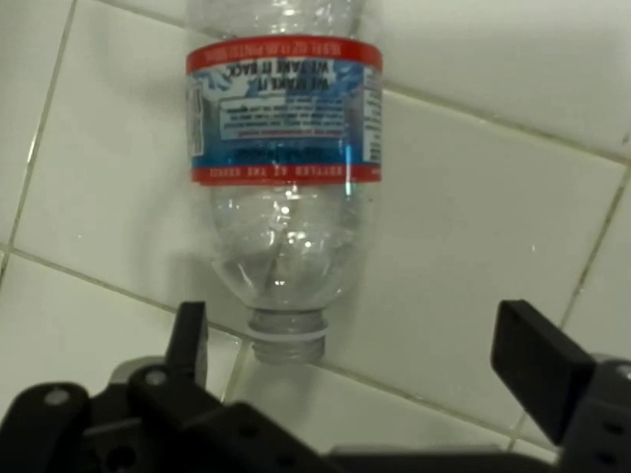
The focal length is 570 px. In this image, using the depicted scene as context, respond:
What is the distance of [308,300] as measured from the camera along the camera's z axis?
0.617 feet

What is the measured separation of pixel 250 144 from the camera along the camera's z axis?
6.44 inches

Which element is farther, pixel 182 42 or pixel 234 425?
pixel 182 42

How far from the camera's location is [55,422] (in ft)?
0.310

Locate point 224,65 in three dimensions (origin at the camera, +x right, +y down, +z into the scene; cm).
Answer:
(-2.7, -5.0, 16.4)

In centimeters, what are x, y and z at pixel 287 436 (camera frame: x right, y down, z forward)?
(-0.5, 3.2, 9.0)

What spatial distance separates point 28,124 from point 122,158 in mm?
43

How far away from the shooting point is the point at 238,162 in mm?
165

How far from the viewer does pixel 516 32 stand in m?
0.218

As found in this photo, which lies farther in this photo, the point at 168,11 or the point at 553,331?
the point at 168,11

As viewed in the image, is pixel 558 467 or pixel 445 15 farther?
pixel 445 15

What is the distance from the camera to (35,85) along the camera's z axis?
226mm

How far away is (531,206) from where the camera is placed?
0.221 metres

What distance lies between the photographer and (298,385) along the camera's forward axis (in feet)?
0.752

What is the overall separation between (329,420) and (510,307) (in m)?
0.101

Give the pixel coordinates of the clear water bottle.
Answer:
[284,117]

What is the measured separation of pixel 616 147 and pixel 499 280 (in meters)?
0.062

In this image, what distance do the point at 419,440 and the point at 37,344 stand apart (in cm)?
16.4
